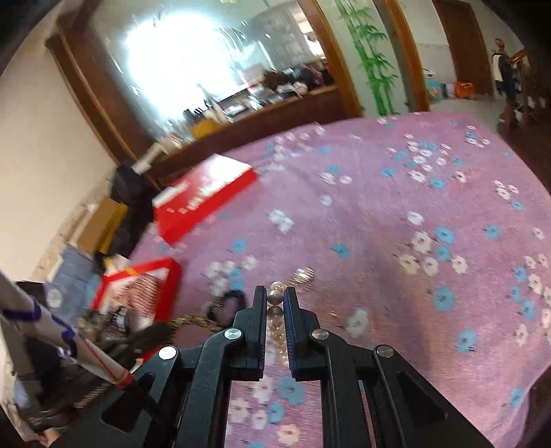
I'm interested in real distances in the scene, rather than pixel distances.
### What's the spatial distance between pixel (389, 164) and pixel (202, 311)?
35.9 cm

### How far off is pixel (343, 85) from whoever took this picture?
50.8 cm

### what is distance of pixel (200, 189) to the camera
44.3 cm

### Give an estimate of the distance between pixel (200, 189) and pixel (148, 251).
19.2 cm

### depth from camera for pixel (175, 210)
42.3 cm

### Given pixel (202, 311) and pixel (148, 251), return the one farther from the camera.
pixel (148, 251)

### Distance of pixel (292, 276) from the lens?
23.4 cm

